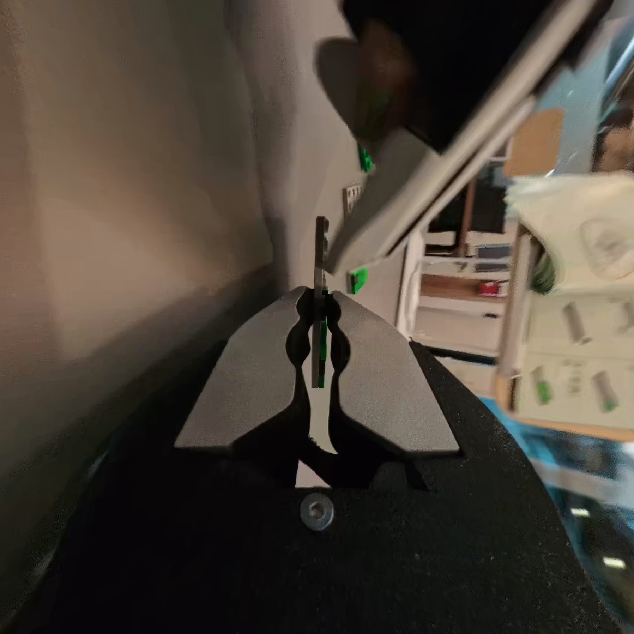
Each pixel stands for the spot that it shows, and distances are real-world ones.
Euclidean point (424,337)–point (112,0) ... 401 cm.
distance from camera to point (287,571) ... 4 cm.
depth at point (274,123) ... 12 cm.
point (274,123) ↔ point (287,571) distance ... 15 cm.
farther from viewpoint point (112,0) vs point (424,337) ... Point (424,337).
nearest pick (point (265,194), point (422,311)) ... Point (265,194).
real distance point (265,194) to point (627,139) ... 527 cm.
